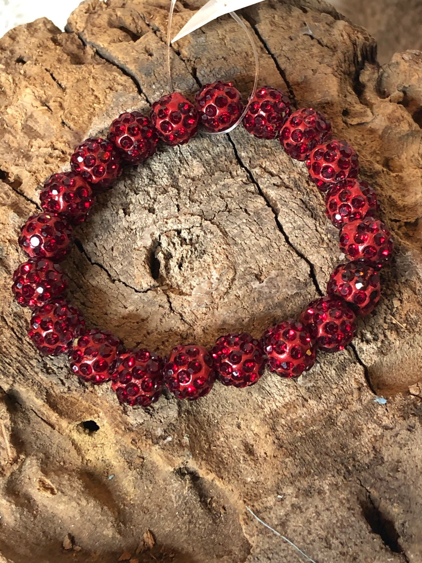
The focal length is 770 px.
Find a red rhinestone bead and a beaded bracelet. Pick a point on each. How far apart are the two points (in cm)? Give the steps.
Red rhinestone bead: at (238, 359), depth ≈ 14.3 cm
Beaded bracelet: at (229, 348), depth ≈ 14.4 cm
Offset in the image plane ≈ 0.3 cm
Depth offset = 14.4 - 14.3 = 0.1 cm
Straight-line distance = √(offset in the image plane² + depth offset²) = √(0.3² + 0.1²) = 0.3 cm
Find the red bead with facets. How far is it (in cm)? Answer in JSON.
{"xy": [189, 371], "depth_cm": 14.3}
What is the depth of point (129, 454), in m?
0.147
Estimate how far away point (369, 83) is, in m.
0.166
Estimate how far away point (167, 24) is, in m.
0.163
